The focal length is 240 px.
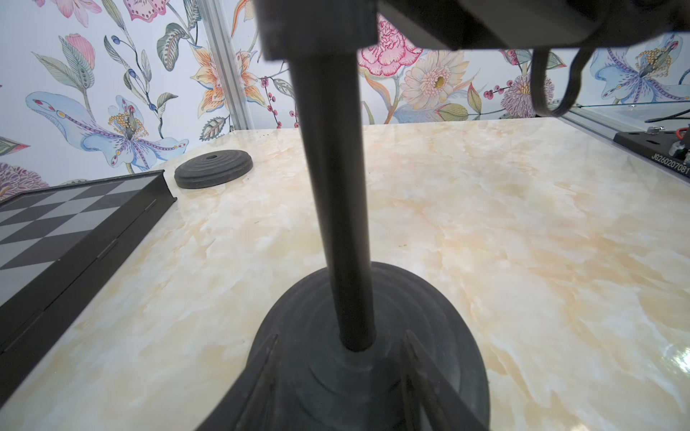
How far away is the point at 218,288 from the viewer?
0.585ft

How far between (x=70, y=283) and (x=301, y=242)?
160 mm

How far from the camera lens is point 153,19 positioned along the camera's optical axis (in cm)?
47.0

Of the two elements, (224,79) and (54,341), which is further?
(224,79)

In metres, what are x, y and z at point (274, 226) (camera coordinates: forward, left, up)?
(0.239, 0.066, -0.016)

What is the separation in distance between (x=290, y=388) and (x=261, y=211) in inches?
7.87

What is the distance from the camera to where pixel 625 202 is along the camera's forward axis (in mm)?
215

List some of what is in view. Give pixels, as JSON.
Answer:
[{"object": "pole", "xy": [332, 186]}]

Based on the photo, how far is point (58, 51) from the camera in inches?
13.57

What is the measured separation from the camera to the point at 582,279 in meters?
0.153

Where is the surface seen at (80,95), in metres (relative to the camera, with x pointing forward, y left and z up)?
(0.370, 0.400, 0.164)

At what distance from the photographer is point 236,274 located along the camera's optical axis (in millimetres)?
188

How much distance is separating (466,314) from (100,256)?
0.888ft

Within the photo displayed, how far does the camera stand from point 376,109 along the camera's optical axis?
0.593 meters

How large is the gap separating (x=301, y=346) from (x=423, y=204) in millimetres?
184

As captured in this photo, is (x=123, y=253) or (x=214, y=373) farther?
(x=123, y=253)

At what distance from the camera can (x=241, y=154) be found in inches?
15.24

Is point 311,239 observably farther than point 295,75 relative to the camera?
Yes
